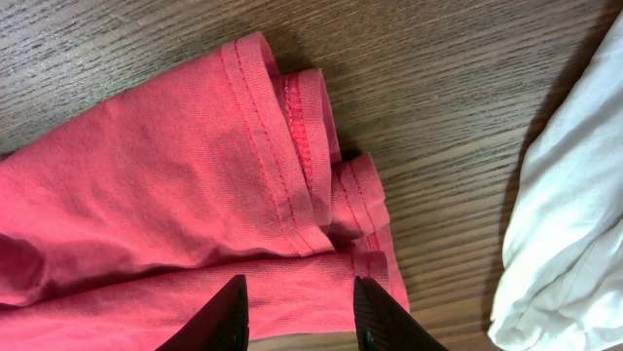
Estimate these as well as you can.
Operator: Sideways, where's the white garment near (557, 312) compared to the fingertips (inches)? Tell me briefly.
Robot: 5.5 inches right, approximately.
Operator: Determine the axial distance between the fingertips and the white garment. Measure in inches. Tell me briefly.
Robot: About 2.2 inches.
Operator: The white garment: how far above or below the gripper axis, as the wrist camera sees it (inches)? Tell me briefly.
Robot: That's 2.8 inches down, gripper frame.
